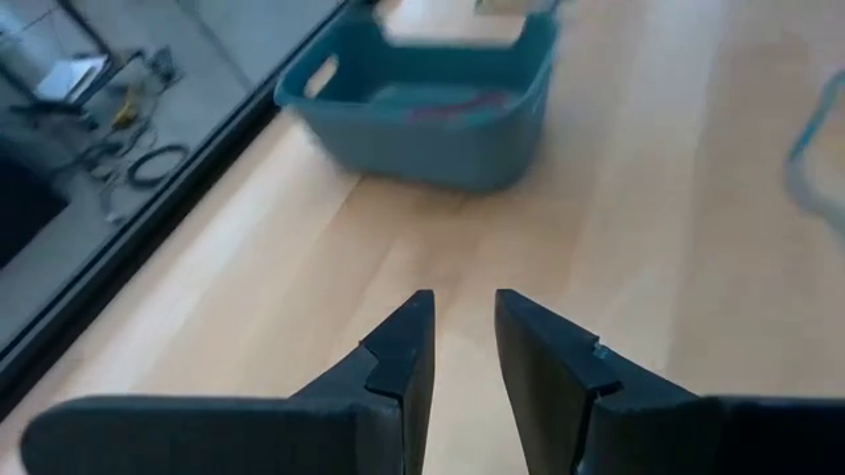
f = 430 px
| distance camera to the dark blue basket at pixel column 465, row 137 | 20.5 cm. |
| shift to point the fingers at the dark blue basket | 0.8 cm right, 3.2 cm up. |
